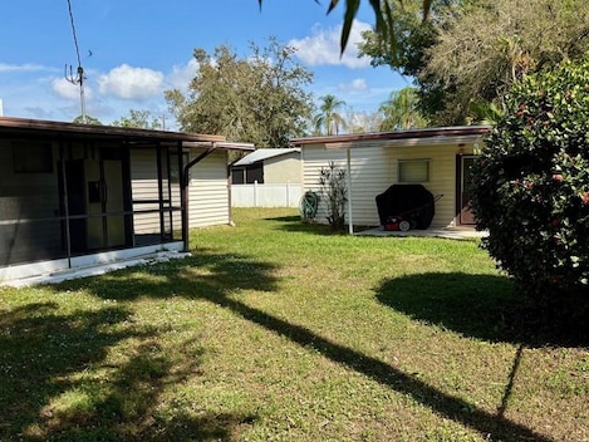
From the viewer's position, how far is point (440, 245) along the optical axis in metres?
11.4

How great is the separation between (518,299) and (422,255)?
391cm

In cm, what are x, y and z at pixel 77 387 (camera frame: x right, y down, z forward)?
(-169, 130, 413)

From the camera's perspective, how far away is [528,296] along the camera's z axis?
5288 mm

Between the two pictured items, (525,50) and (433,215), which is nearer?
(433,215)

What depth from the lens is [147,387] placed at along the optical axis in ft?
13.7

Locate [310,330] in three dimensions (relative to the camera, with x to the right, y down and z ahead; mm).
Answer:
(173, 1163, 5583)

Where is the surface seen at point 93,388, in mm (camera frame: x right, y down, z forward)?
(-1556, 1301, 4101)

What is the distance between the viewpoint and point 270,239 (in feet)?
43.4

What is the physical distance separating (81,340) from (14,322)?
121 centimetres

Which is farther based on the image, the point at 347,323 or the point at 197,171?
the point at 197,171

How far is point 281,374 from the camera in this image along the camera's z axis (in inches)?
174

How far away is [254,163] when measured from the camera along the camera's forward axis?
30.1 m

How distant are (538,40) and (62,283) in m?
18.5

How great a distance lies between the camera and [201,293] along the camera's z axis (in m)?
7.32

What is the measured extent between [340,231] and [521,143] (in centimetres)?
993

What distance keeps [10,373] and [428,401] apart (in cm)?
338

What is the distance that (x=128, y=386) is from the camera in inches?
165

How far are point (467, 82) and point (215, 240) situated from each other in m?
13.5

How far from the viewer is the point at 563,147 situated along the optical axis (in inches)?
183

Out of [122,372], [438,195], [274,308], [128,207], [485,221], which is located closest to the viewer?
[122,372]

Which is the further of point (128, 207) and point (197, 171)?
point (197, 171)

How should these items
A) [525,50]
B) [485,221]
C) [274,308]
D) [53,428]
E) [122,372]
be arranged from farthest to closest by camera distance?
[525,50], [274,308], [485,221], [122,372], [53,428]
